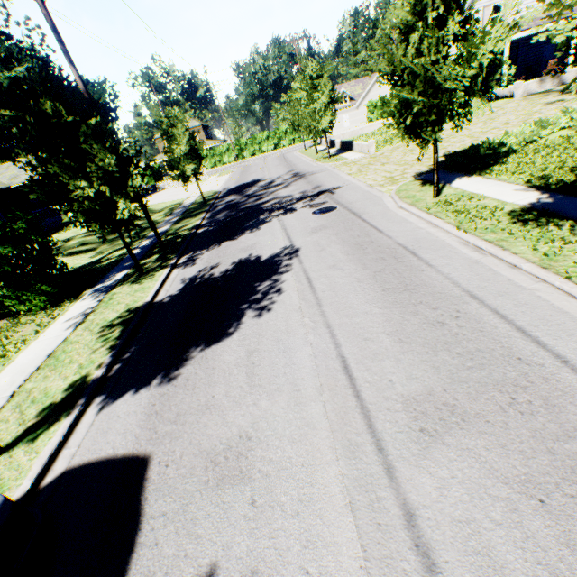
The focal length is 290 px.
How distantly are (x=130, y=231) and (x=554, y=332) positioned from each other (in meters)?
12.3

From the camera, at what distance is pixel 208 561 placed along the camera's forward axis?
2936 millimetres

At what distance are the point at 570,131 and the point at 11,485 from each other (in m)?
19.0

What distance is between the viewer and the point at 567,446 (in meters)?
3.00

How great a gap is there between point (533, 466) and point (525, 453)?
0.14 meters

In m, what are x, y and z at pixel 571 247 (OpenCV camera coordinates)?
(5.58, -0.81, 5.69)

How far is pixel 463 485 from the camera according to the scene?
2.94 metres

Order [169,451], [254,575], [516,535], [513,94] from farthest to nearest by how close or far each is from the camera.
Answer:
1. [513,94]
2. [169,451]
3. [254,575]
4. [516,535]

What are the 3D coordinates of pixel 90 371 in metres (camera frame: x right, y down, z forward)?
(-4.28, 1.80, 6.24)

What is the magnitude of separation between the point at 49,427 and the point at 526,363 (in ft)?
25.1

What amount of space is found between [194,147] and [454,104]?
16.5 m

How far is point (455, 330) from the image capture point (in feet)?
15.6

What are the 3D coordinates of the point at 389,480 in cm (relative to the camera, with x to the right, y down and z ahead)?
(110, 209, 314)

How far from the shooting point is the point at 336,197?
540 inches

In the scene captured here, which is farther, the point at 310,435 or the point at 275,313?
the point at 275,313

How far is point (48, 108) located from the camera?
7.97m

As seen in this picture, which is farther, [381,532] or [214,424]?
[214,424]

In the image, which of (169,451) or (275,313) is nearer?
(169,451)

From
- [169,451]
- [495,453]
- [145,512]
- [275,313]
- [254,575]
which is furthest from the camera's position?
[275,313]

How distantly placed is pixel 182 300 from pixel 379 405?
632cm

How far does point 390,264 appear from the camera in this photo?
712 cm

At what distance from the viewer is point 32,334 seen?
899 centimetres

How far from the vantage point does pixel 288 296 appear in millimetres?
7051
